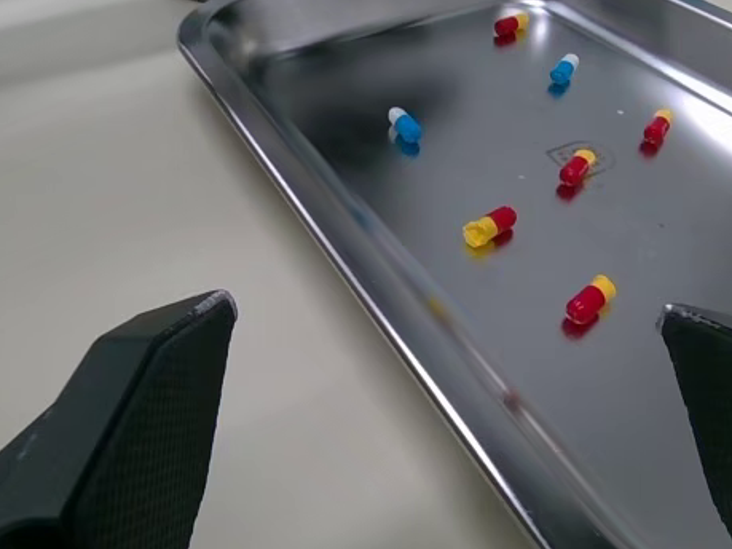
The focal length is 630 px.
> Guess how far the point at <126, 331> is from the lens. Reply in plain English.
Measured from the camera, the point at <126, 331> is 3.1in away.
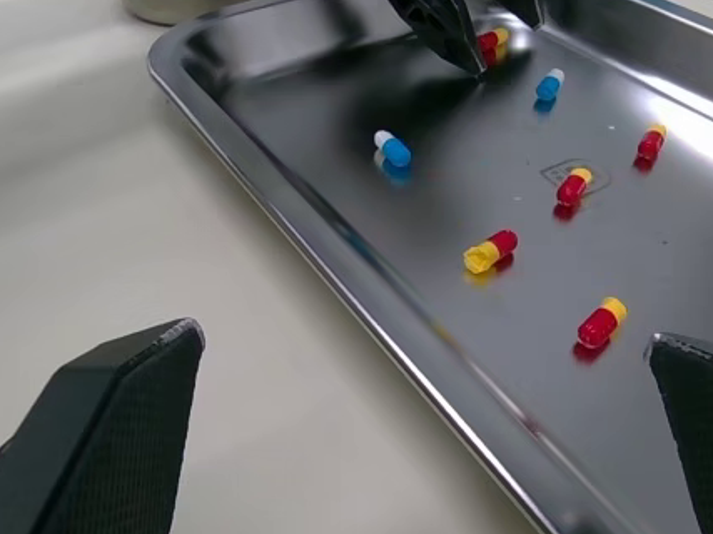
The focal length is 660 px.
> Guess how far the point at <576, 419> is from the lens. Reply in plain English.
Measured from the camera, the point at <576, 419> is 6.2in away.
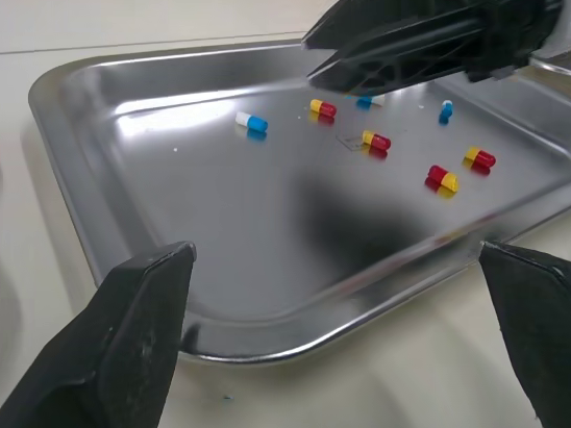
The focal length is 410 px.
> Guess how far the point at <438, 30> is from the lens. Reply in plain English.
Measured from the camera, the point at <438, 30> is 6.0in away.
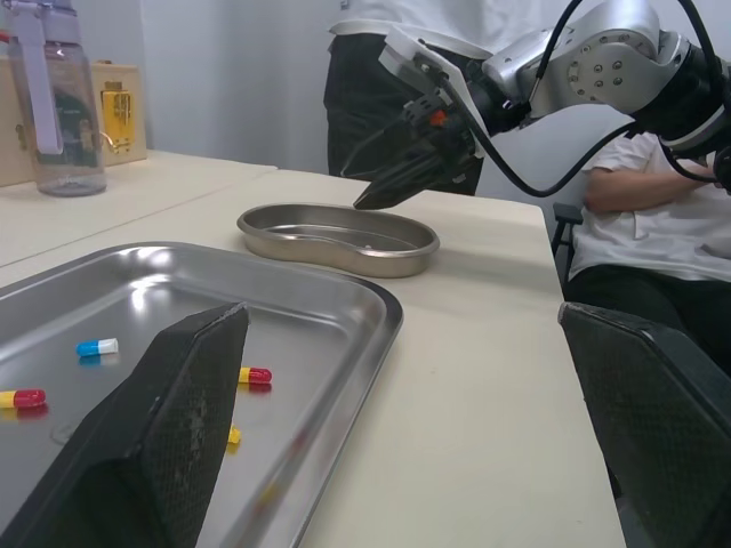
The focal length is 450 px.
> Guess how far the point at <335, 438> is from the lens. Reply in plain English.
Measured from the camera, the point at <335, 438> is 6.5in away.
